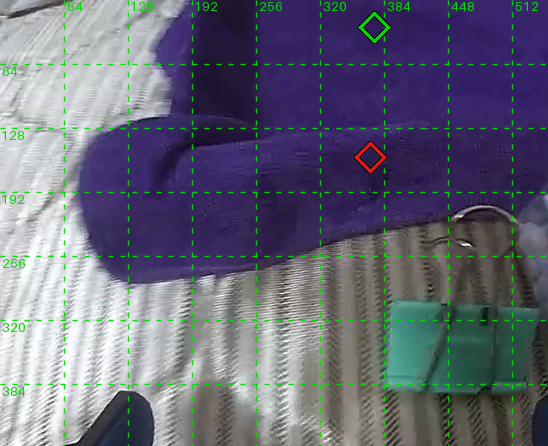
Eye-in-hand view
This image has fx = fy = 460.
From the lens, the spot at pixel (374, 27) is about 22.2 centimeters away.
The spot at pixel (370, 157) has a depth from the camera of 13.1 centimeters.
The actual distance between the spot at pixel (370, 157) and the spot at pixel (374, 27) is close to 12.5 centimeters.
